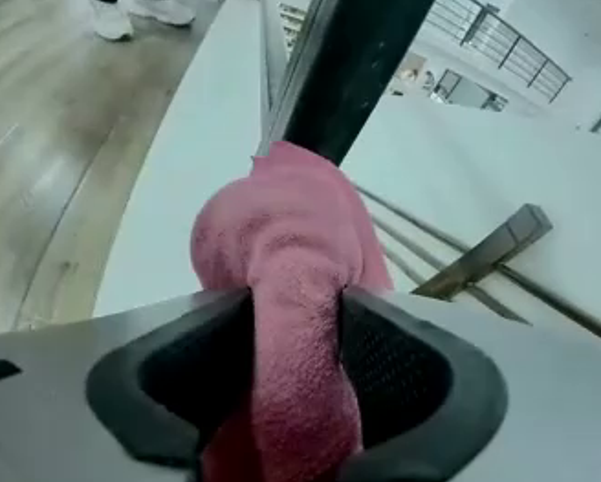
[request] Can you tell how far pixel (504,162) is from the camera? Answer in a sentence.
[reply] Pixel (504,162) lies at roughly 1454 millimetres from the camera.
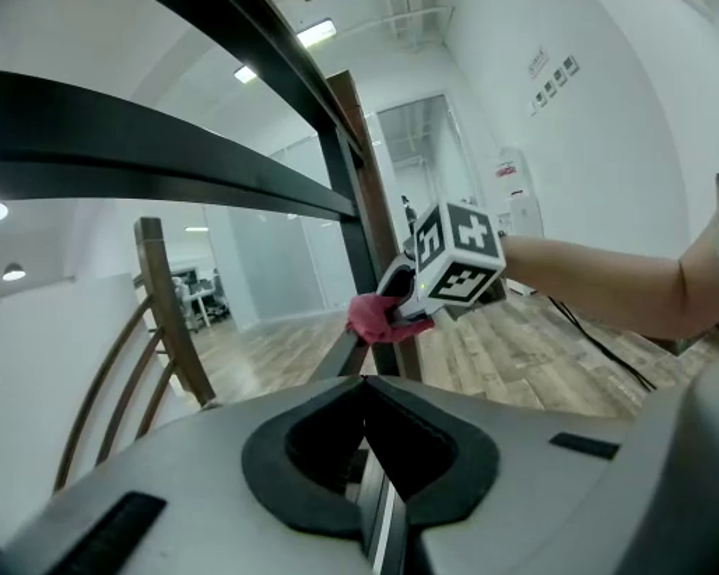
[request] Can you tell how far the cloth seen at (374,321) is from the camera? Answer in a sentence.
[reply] The cloth seen at (374,321) lies at roughly 304 millimetres from the camera.
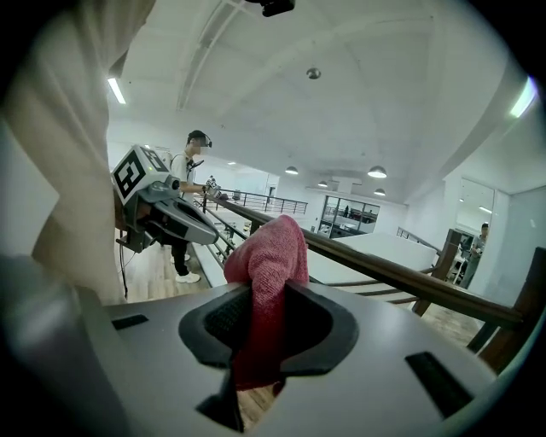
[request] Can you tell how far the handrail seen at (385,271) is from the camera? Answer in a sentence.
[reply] The handrail seen at (385,271) lies at roughly 388 millimetres from the camera.
